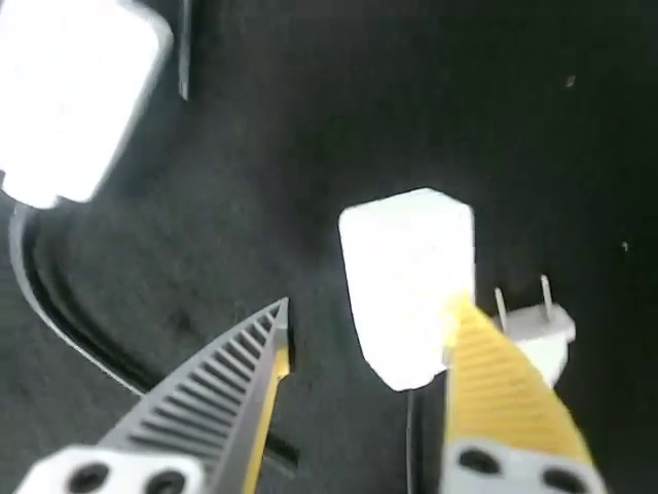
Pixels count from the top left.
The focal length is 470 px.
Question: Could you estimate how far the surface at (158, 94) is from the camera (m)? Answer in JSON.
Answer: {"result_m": 0.117}

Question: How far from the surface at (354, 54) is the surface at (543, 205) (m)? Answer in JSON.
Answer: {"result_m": 0.063}

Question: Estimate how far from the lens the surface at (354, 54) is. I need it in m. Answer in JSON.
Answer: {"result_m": 0.113}

